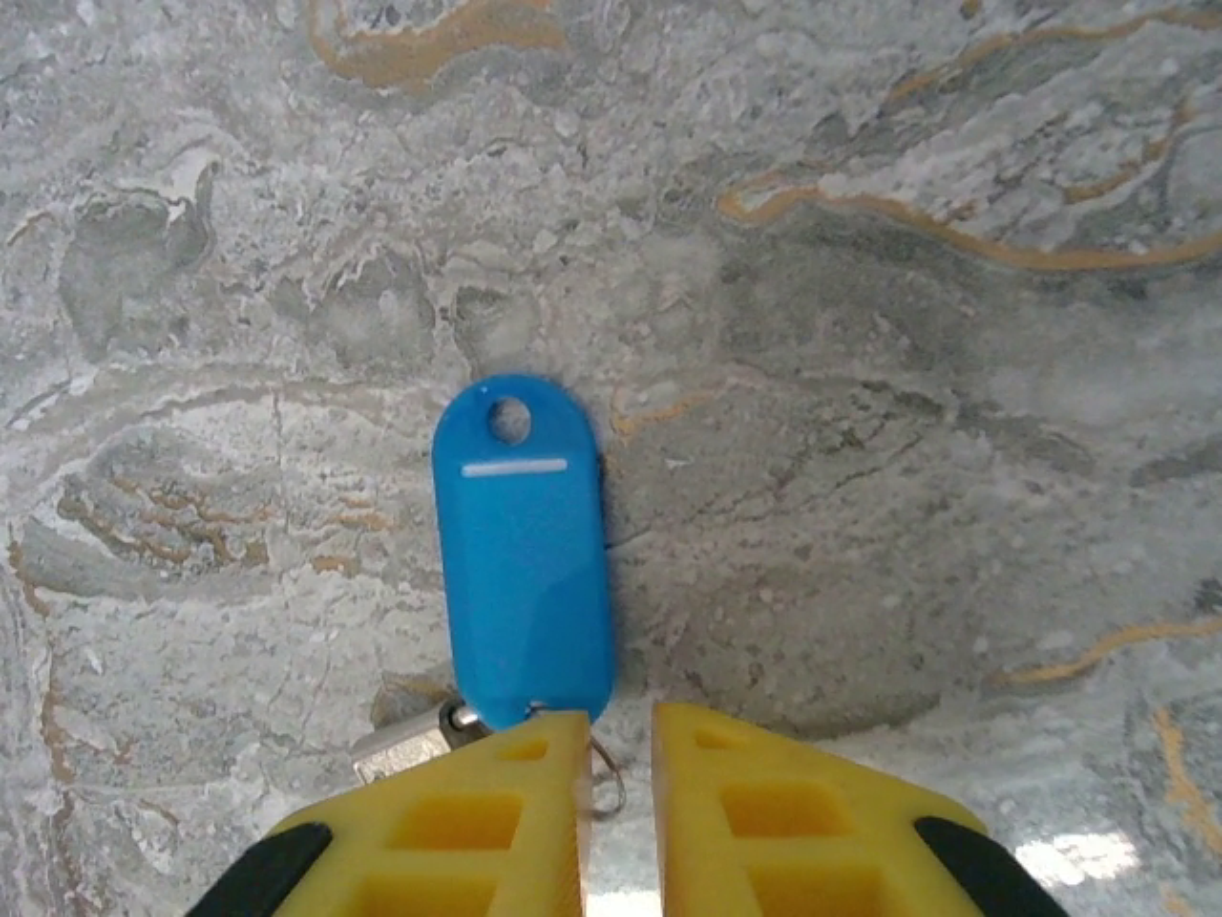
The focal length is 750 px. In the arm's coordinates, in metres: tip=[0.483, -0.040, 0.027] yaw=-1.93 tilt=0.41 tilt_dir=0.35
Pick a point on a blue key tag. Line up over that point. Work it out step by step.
Blue key tag: at (518, 574)
Spot straight below the gripper: (638, 711)
Gap right in the picture ≈ -0.013 m
Gap up in the picture ≈ 0.020 m
Picture right, in the arm's axes = (cos(yaw), sin(yaw)) = (cos(-1.93), sin(-1.93)) = (-0.352, -0.936)
Picture up, in the arm's axes = (-sin(yaw), cos(yaw)) = (0.936, -0.352)
Move = gap right · picture right + gap up · picture up = -0.013 · (-0.352, -0.936) + 0.020 · (0.936, -0.352) = (0.023, 0.005) m
New position = tip + move = (0.483, -0.040) + (0.023, 0.005) = (0.506, -0.035) m
Length of the move = √(0.023² + 0.005²) = 0.024 m
Lined up to begin with (within 0.02 m)? 0.024 ≥ 0.02, so no
